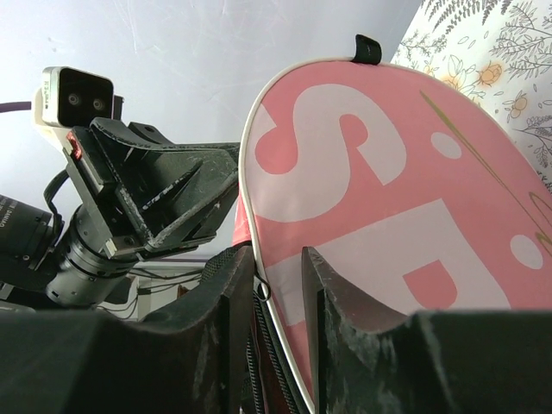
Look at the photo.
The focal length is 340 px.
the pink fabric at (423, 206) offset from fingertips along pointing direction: 1.5 in
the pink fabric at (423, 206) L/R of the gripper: right
